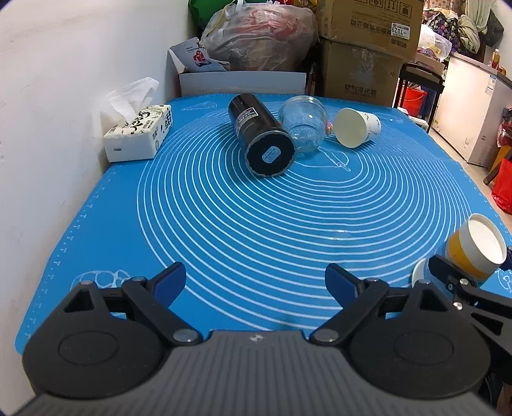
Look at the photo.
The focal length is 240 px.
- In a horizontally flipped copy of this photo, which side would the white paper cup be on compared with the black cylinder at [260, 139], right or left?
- left
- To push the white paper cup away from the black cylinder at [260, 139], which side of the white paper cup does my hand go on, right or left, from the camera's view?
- left
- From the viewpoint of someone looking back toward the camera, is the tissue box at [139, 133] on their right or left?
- right
